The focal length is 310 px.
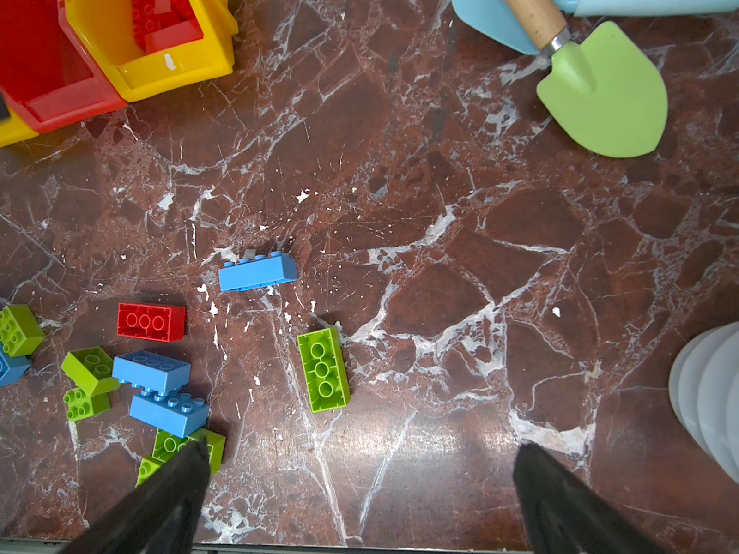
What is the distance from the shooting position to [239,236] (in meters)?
0.314

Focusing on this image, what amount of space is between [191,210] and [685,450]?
471 mm

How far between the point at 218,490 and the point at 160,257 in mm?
234

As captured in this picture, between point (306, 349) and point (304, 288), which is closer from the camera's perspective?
point (306, 349)

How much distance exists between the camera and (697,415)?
0.206 meters

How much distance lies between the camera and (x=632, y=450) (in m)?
0.248

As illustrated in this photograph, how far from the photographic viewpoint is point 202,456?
0.292ft

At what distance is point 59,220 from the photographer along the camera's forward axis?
357 millimetres

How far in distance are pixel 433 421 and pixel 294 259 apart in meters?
0.187

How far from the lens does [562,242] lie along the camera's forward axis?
262 millimetres

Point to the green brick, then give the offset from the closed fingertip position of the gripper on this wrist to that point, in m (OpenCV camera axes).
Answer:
(323, 370), offset (-0.036, 0.027, 0.182)

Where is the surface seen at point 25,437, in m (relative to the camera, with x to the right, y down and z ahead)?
(-0.415, 0.181, 0.357)

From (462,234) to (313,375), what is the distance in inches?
6.91

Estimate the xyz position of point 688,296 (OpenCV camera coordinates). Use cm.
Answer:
(23.9, 1.3, 24.6)

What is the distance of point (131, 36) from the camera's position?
312 millimetres

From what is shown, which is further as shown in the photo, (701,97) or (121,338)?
(121,338)

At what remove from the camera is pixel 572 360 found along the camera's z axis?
25.8cm

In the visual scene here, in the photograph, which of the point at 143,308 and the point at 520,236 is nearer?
the point at 520,236

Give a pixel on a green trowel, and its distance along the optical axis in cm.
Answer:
(607, 95), 25.6 cm
